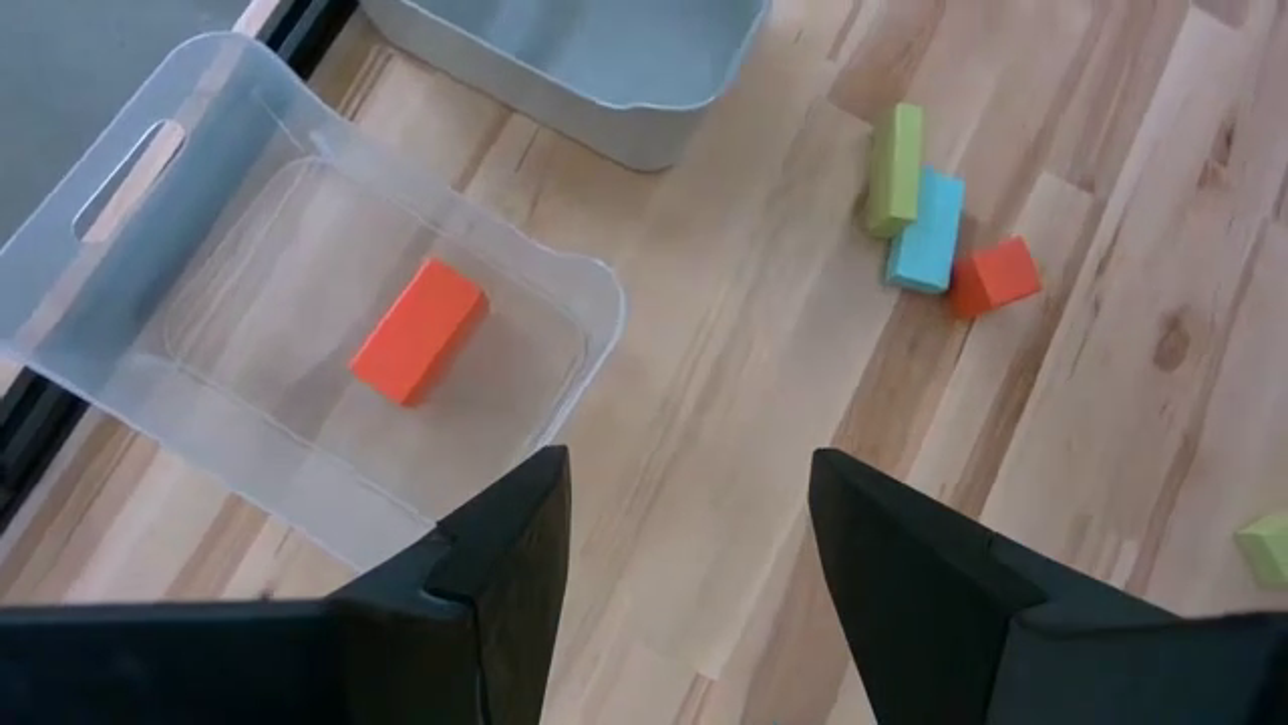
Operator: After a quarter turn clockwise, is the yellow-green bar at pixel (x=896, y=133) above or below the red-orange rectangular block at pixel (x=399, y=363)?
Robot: Below.
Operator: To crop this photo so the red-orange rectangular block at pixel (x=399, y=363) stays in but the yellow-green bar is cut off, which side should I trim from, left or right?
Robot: Right.
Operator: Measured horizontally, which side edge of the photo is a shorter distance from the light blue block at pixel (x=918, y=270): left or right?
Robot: Right.
